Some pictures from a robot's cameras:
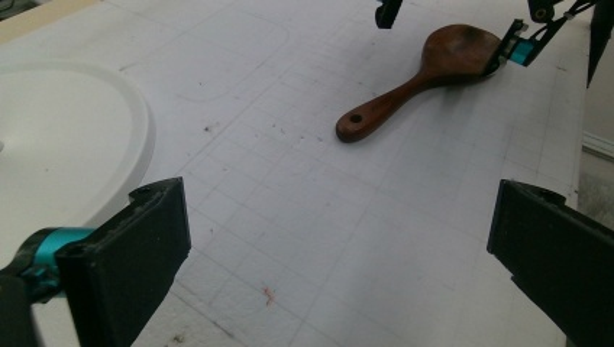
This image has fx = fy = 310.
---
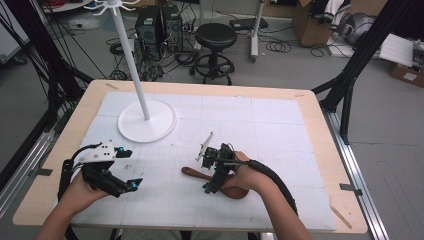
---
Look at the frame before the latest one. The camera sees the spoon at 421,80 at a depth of 27cm.
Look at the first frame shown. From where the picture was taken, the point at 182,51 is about 31cm away.
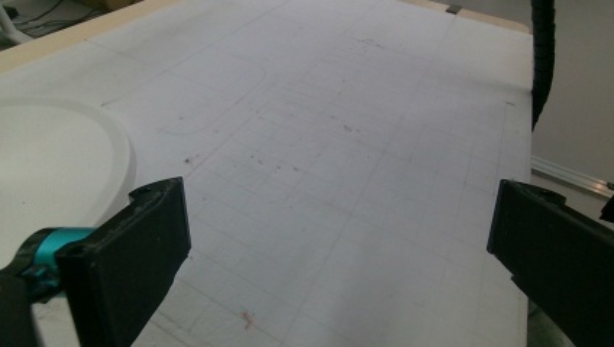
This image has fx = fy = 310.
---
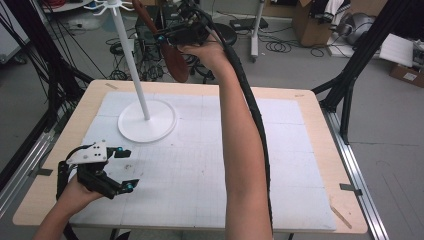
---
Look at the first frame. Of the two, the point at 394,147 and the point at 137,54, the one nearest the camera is the point at 394,147.
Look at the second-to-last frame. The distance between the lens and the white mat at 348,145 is 28cm.
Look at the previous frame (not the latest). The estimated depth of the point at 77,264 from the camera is 6cm.
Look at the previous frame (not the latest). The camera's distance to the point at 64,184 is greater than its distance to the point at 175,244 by 13cm.
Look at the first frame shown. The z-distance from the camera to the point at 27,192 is 19cm.
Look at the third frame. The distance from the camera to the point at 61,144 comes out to 24cm.
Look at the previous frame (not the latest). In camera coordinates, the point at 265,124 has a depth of 30cm.
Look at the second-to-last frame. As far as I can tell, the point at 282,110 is 31cm from the camera.
